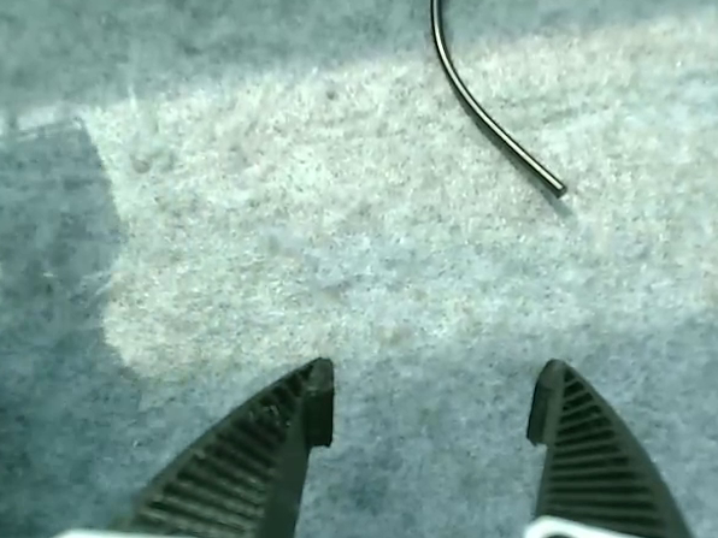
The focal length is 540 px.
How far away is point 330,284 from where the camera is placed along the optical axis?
0.473 feet

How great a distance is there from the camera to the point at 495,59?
0.505 ft

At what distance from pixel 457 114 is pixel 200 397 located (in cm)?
10.3

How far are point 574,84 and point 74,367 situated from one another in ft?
0.51

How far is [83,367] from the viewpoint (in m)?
0.14

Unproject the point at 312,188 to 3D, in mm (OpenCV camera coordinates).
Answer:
(-13, -22, 149)

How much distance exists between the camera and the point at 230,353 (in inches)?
5.61

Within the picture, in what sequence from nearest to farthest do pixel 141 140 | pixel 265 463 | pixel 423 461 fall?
pixel 265 463
pixel 423 461
pixel 141 140

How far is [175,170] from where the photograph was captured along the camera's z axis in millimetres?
153

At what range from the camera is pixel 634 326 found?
138 millimetres

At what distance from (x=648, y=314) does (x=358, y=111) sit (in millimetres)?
95

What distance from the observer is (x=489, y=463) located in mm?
134

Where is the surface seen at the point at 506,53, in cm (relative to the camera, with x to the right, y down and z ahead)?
(4.2, -6.1, 15.4)

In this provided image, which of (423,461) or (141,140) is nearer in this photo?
(423,461)

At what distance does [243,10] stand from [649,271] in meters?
0.14

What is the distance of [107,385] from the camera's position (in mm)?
143

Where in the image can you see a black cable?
[482, 114]

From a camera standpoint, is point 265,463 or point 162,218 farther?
point 162,218
